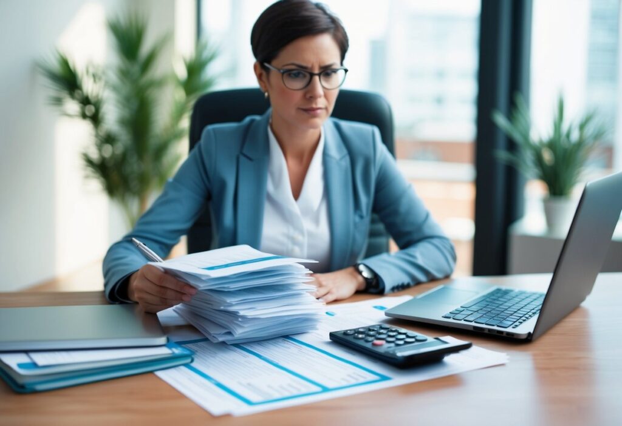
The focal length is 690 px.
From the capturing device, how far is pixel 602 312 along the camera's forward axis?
1.26 metres

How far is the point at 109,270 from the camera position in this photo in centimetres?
132

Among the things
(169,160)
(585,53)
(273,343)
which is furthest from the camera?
(169,160)

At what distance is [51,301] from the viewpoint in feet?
4.17

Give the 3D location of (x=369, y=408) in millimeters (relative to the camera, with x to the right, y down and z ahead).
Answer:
(67, 226, 795)

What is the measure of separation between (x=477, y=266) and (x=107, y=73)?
8.44 feet

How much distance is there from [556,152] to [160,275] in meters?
2.39

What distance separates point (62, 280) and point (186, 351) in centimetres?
345

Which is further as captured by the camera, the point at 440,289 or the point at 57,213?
the point at 57,213

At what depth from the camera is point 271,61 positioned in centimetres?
165

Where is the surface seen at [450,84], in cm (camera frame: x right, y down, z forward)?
(83, -77, 410)

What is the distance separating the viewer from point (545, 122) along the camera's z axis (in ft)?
11.9

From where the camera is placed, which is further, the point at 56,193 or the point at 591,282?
the point at 56,193

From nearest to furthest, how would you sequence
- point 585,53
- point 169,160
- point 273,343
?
point 273,343 → point 585,53 → point 169,160

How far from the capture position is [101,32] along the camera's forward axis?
174 inches

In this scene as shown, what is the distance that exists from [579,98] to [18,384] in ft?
10.9

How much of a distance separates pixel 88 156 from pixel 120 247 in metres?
2.79

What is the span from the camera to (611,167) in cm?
346

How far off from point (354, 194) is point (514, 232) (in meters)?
1.67

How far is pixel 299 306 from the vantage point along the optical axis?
105 cm

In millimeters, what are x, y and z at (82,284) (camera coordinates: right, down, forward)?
(-1338, 418, 4016)

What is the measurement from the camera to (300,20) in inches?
62.7

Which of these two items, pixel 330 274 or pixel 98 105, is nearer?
pixel 330 274
